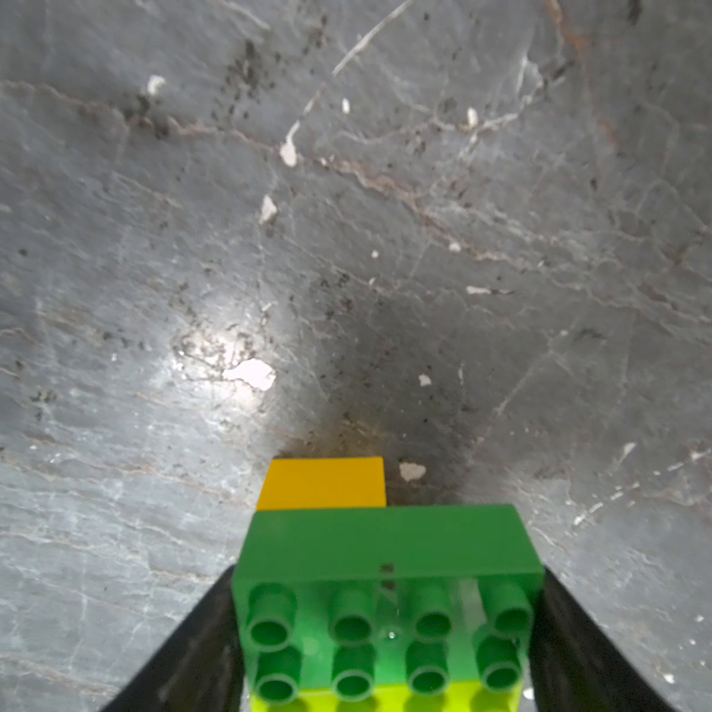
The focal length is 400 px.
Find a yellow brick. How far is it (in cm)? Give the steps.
Location: (321, 483)
Edge pixels: (262, 485), (384, 481)
Span in the image = sqrt((384 - 262)^2 + (485 - 481)^2) = 122 px
Actual span ≈ 3.1 cm
Depth = focal length * actual span / span in the image = 400 * 3.1 / 122 = 10.2 cm
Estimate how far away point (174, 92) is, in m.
0.076
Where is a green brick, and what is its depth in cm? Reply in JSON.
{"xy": [389, 549], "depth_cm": 9.5}
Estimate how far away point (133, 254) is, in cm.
8.6
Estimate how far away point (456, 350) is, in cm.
9.8
